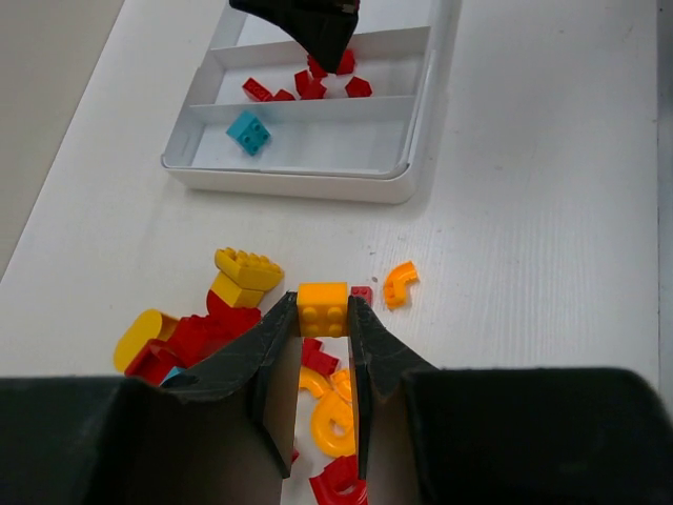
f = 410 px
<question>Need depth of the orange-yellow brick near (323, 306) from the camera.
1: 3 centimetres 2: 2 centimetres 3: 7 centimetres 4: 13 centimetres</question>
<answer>4</answer>
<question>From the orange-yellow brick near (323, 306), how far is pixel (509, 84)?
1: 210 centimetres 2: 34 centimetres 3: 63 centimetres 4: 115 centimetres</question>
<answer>2</answer>
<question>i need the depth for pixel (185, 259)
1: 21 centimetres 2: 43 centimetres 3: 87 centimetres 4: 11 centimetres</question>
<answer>2</answer>
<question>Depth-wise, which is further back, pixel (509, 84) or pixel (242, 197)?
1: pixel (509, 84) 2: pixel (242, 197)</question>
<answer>2</answer>
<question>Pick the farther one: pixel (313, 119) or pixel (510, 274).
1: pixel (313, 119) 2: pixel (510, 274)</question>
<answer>1</answer>
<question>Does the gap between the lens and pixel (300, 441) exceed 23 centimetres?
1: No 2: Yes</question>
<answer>2</answer>
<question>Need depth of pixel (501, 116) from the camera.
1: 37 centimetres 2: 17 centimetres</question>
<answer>1</answer>
